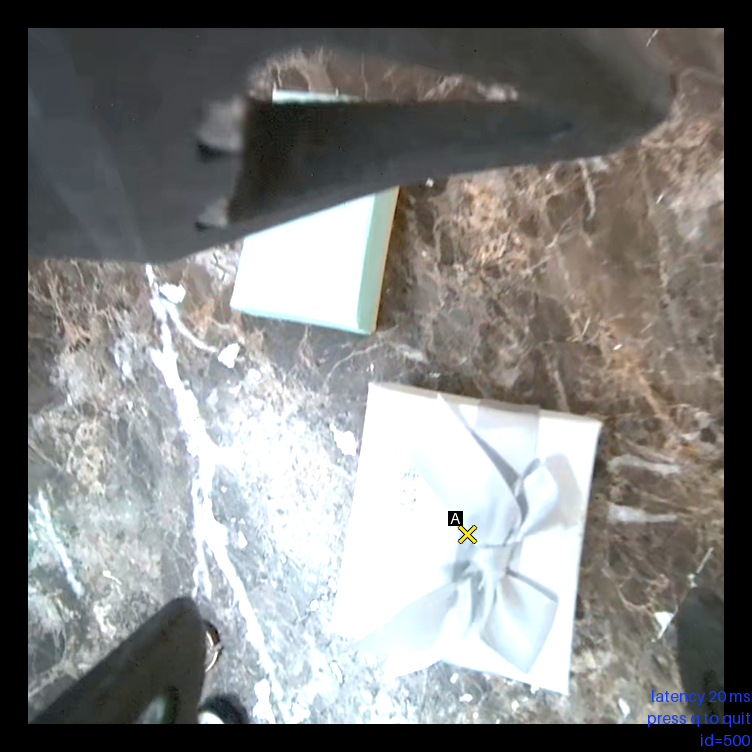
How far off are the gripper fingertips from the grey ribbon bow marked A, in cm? 4.9 cm
